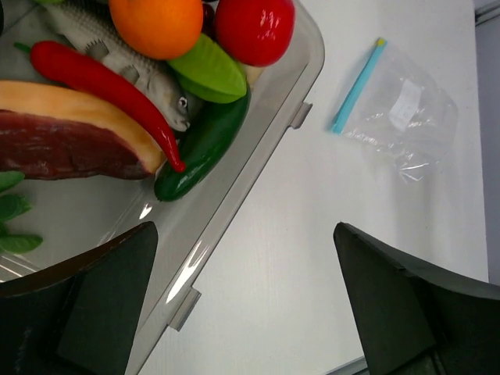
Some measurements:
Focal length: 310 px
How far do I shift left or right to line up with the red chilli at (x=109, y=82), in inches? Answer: 4.7in left
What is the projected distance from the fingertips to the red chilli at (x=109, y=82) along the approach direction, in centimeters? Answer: 15.4cm
